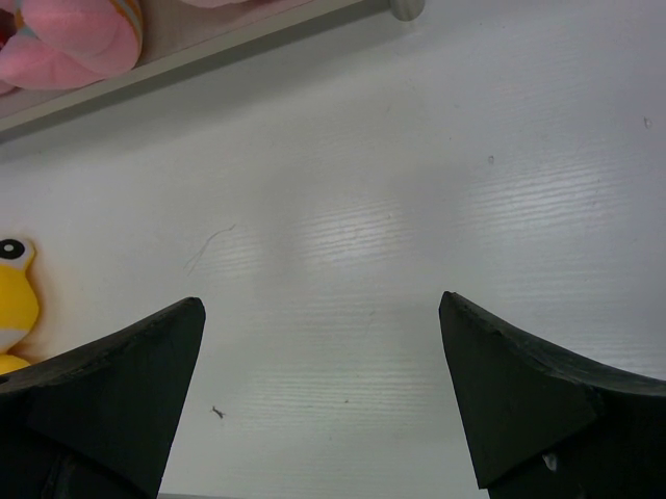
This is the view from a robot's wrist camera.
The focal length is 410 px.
**Question:** How far off are the gripper fingertips from the yellow toy at column 19, row 307? Reply in plain English.
**Answer:** 37.5 centimeters in a straight line.

**Question:** From the tips of the fingers, how far forward along the approach axis is the pink toy at column 70, row 44? Reply in plain English.
**Answer:** About 15.7 centimeters.

**Question:** left or right of the gripper, the pink toy at column 70, row 44? Reply in plain English.
**Answer:** Pretty sure it's left.

